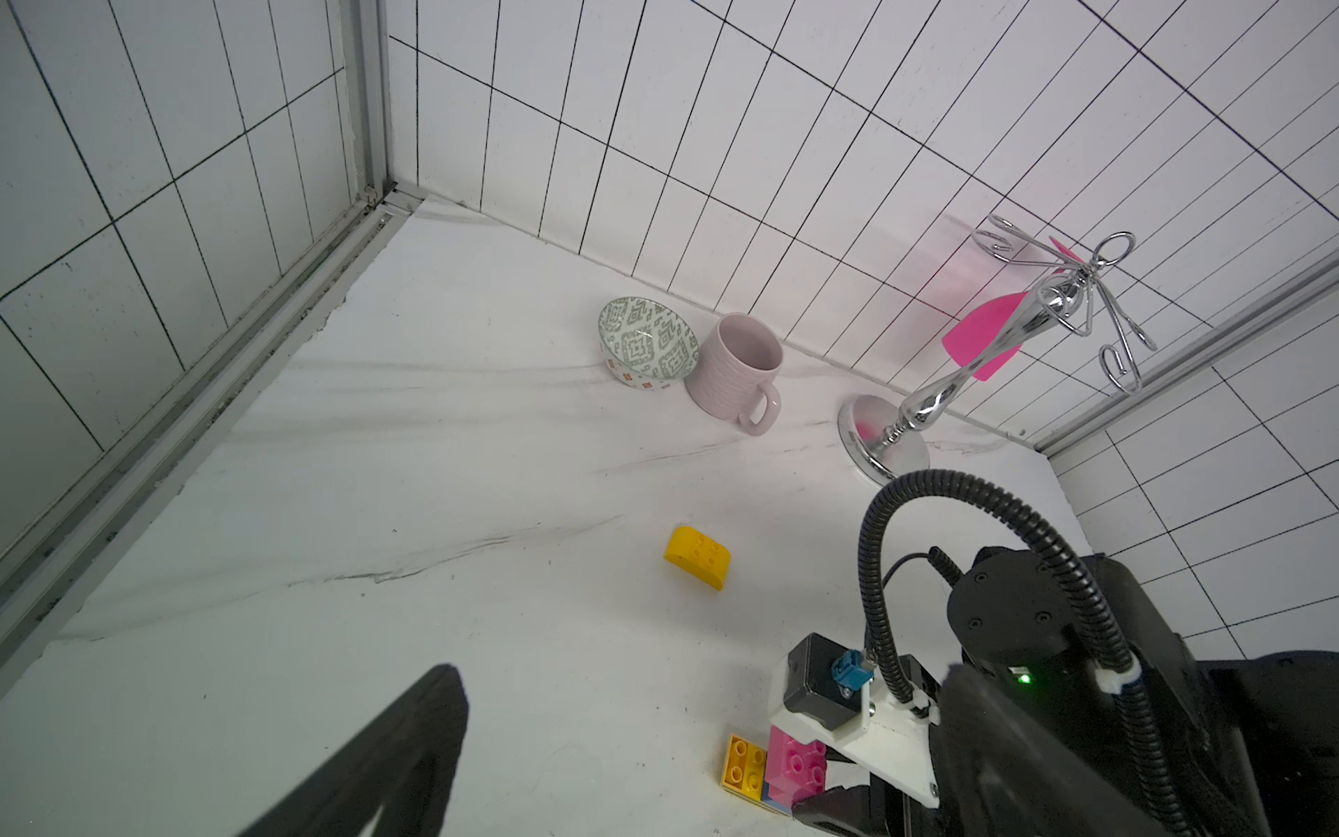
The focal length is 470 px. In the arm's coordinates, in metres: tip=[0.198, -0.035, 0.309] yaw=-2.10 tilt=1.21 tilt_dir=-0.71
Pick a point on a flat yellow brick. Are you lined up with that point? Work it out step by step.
Flat yellow brick: pixel (744, 768)
Going straight down, the gripper lands at: (491, 795)
Offset right in the image ≈ 0.174 m
Offset up in the image ≈ 0.017 m
Image right, in the arm's axes = (cos(yaw), sin(yaw)) = (cos(-2.10), sin(-2.10)) = (-0.505, -0.863)
Image up, in the arm's axes = (-sin(yaw), cos(yaw)) = (0.863, -0.505)
Move = offset right * image right + offset up * image up = 0.174 * (-0.505, -0.863) + 0.017 * (0.863, -0.505) = (-0.073, -0.159) m
Target = tip + move = (0.198, -0.035) + (-0.073, -0.159) = (0.125, -0.194) m
Length of the move = sqrt((-0.073)^2 + (-0.159)^2) = 0.175 m
Lined up (within 0.02 m)? 0.175 >= 0.02, so no
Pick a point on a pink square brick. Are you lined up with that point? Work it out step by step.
Pink square brick: pixel (796, 768)
Going straight down, the gripper lands at: (491, 795)
Offset right in the image ≈ 0.171 m
Offset up in the image ≈ 0.012 m
Image right, in the arm's axes = (cos(yaw), sin(yaw)) = (cos(-2.10), sin(-2.10)) = (-0.505, -0.863)
Image up, in the arm's axes = (-sin(yaw), cos(yaw)) = (0.863, -0.505)
Move = offset right * image right + offset up * image up = 0.171 * (-0.505, -0.863) + 0.012 * (0.863, -0.505) = (-0.076, -0.154) m
Target = tip + move = (0.198, -0.035) + (-0.076, -0.154) = (0.122, -0.189) m
Length of the move = sqrt((-0.076)^2 + (-0.154)^2) = 0.172 m
Lined up (within 0.02 m)? 0.172 >= 0.02, so no
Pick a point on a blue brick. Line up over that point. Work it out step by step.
Blue brick: pixel (779, 807)
Going straight down, the gripper lands at: (491, 795)
Offset right in the image ≈ 0.184 m
Offset up in the image ≈ -0.004 m
Image right, in the arm's axes = (cos(yaw), sin(yaw)) = (cos(-2.10), sin(-2.10)) = (-0.505, -0.863)
Image up, in the arm's axes = (-sin(yaw), cos(yaw)) = (0.863, -0.505)
Move = offset right * image right + offset up * image up = 0.184 * (-0.505, -0.863) + (-0.004) * (0.863, -0.505) = (-0.096, -0.157) m
Target = tip + move = (0.198, -0.035) + (-0.096, -0.157) = (0.102, -0.192) m
Length of the move = sqrt((-0.096)^2 + (-0.157)^2) = 0.184 m
Already lined up (within 0.02 m)? 0.184 >= 0.02, so no
